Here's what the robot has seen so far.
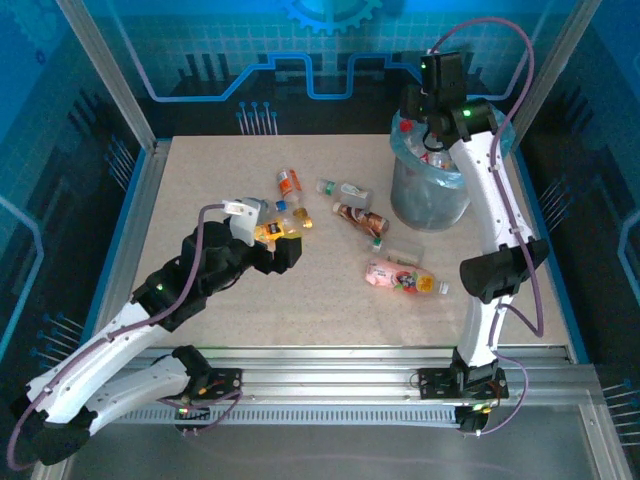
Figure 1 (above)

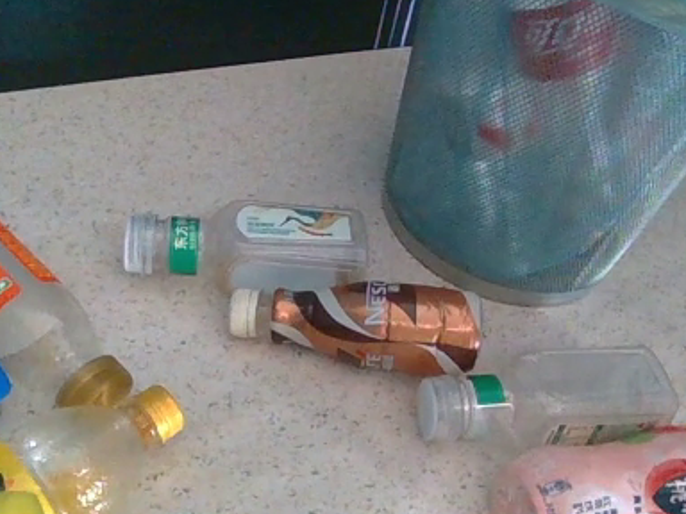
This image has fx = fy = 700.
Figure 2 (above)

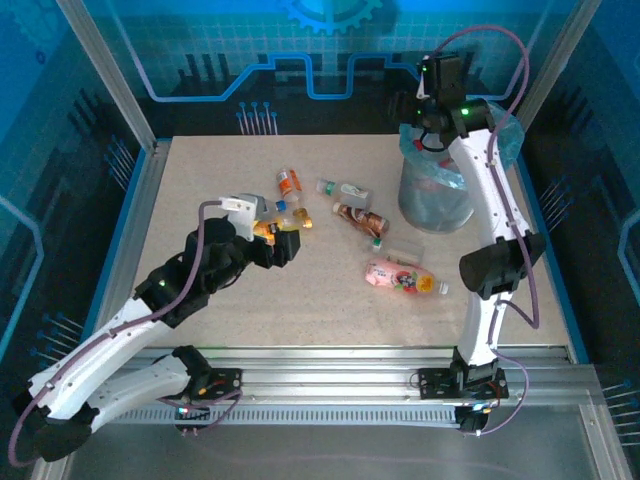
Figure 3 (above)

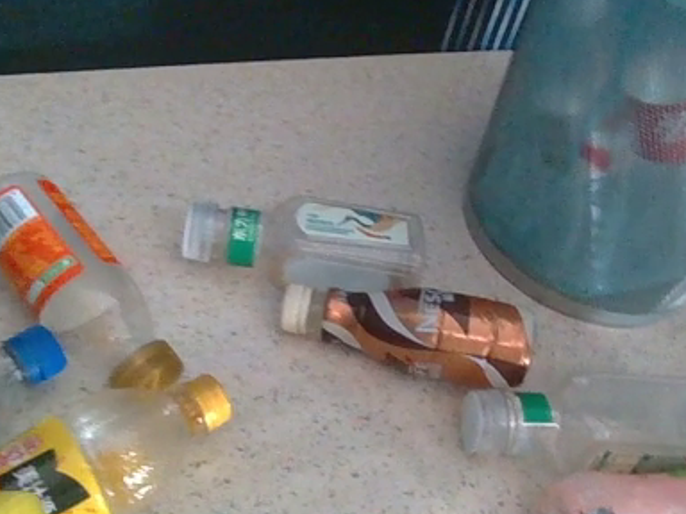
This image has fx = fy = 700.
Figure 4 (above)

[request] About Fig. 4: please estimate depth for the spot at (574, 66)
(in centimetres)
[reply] About 44.8 cm.
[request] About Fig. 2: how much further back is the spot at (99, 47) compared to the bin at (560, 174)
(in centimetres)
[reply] Around 16.0 cm, I think.
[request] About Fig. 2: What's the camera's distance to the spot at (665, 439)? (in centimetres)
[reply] Looks like 40.5 cm.
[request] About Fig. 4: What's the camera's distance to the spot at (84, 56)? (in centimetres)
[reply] Maybe 61.5 cm.
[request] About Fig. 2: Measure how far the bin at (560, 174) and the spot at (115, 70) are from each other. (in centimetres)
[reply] Just about 41.5 cm.
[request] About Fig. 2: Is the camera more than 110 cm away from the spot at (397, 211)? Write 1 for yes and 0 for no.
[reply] 0
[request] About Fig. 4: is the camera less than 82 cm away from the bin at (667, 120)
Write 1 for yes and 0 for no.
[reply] 1
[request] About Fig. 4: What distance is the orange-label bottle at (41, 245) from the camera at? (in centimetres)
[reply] Approximately 40.9 cm.
